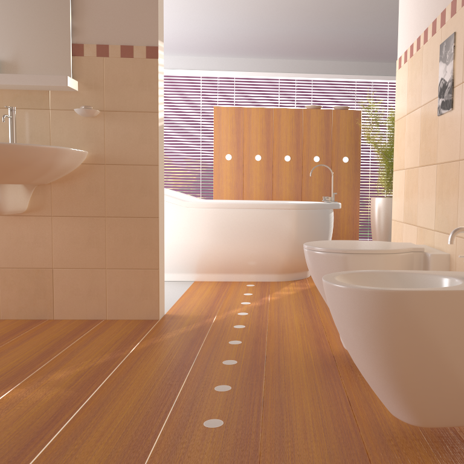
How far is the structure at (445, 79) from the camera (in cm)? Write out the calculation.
Opposite edges: (447, 37), (445, 113)
Actual size ≈ 28.6 cm
Apparent size = √((447 - 445)² + (113 - 37)²) = 76 px
Focal length ≈ 540 px
Depth = focal length × actual size / apparent size = 540 × 28.6 / 76 = 203.2 cm
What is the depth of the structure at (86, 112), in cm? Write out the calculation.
Opposite edges: (73, 109), (99, 113)
Actual size ≈ 12.7 cm
Apparent size = √((99 - 73)² + (113 - 109)²) = 26 px
Depth = focal length × actual size / apparent size = 540 × 12.7 / 26 = 263.8 cm
